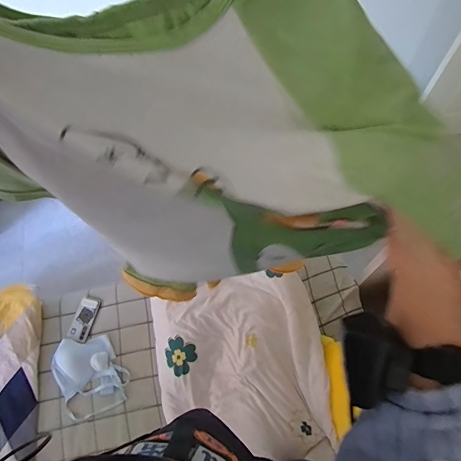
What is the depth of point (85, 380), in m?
1.266
